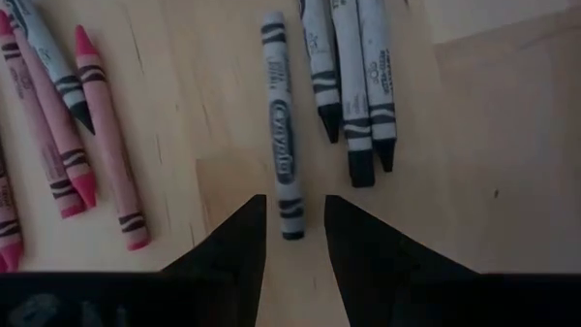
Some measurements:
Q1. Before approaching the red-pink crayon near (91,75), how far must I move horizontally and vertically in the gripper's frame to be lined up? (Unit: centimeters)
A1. 8.1 centimeters to the left / 4.3 centimeters up

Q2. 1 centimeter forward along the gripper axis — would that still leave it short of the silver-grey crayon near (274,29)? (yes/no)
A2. yes

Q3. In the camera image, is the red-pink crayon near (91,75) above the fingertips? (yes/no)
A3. yes

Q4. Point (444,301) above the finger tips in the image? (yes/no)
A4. no

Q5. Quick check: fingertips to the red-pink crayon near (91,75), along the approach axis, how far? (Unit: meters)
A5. 0.029 meters

